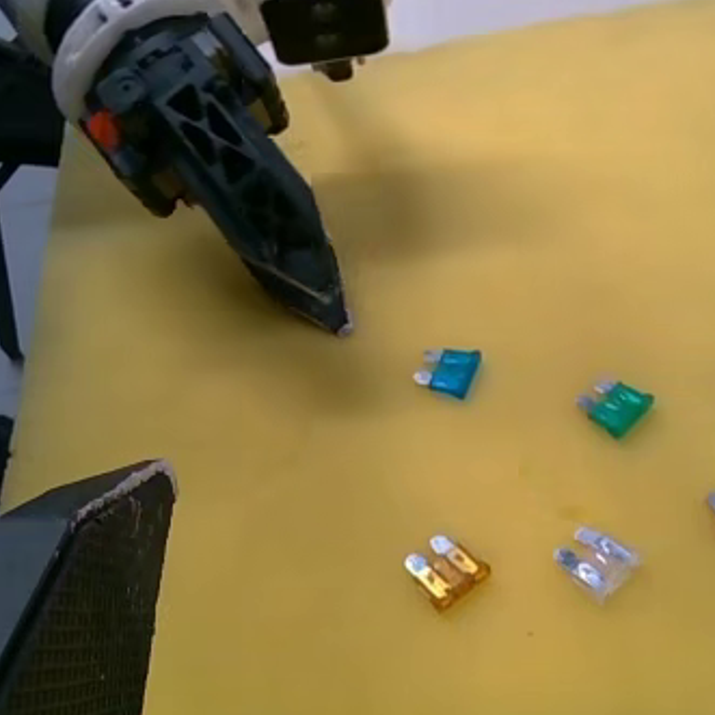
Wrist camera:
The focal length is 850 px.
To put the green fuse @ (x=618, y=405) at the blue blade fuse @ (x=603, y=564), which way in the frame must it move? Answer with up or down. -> down
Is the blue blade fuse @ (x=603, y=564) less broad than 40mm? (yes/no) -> yes
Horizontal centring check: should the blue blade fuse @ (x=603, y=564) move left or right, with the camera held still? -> left
